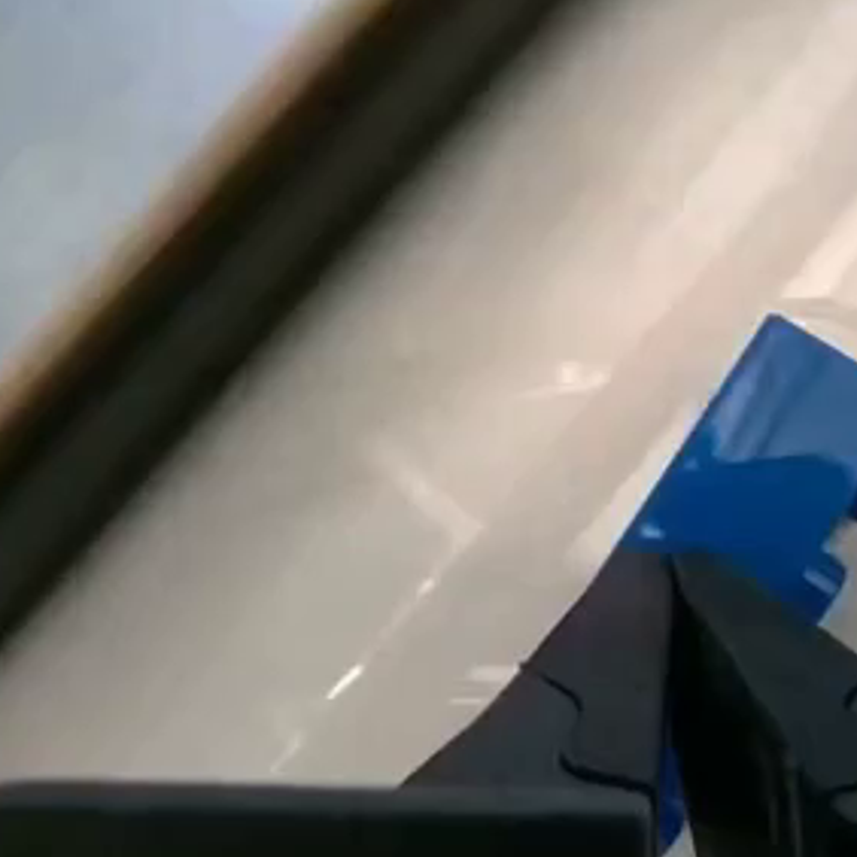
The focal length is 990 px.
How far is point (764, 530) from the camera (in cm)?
10.5
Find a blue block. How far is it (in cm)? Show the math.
Position in the image: (782, 451)
Edge pixels: (698, 426), (849, 522)
Apparent size = √((849 - 698)² + (522 - 426)²) = 179 px
True size ≈ 1.9 cm
Depth = focal length × true size / apparent size = 990 × 1.9 / 179 = 10.5 cm
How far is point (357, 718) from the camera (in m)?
0.144
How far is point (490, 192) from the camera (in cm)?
14.9
